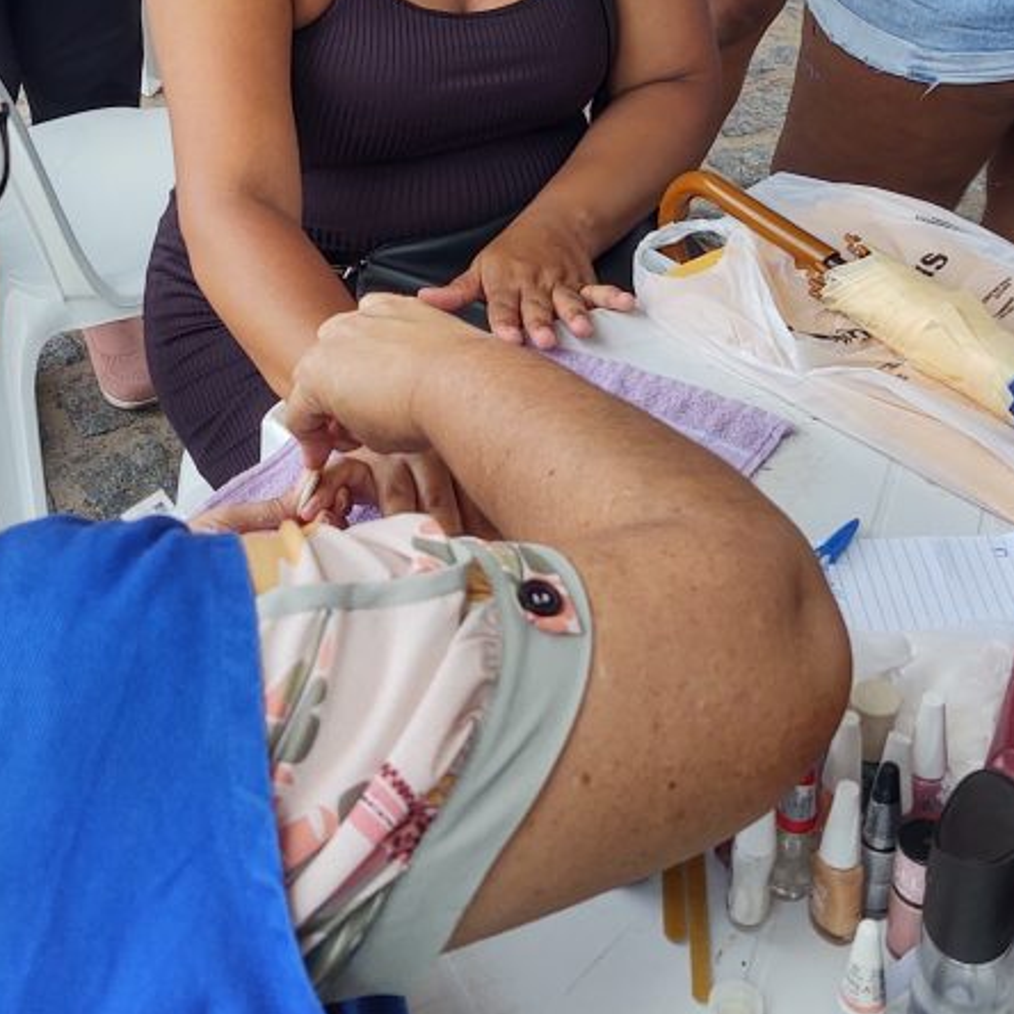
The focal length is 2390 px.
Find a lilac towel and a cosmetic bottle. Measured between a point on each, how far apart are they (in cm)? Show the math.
Lilac towel: at (615, 380), depth ≈ 129.1 cm
Cosmetic bottle: at (969, 928), depth ≈ 92.3 cm
Offset across the image ≈ 21.5 cm
Depth offset = 129.1 − 92.3 = 36.8 cm
Total distance = √(offset across the image² + depth offset²) = √(21.5² + 36.8²) = 42.6 cm
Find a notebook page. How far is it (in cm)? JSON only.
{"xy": [942, 583], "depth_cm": 113.6}
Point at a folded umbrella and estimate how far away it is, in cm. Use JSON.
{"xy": [983, 361], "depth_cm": 121.3}
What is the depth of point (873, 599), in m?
1.13
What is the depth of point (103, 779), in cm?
81.3
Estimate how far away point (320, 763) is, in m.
0.84
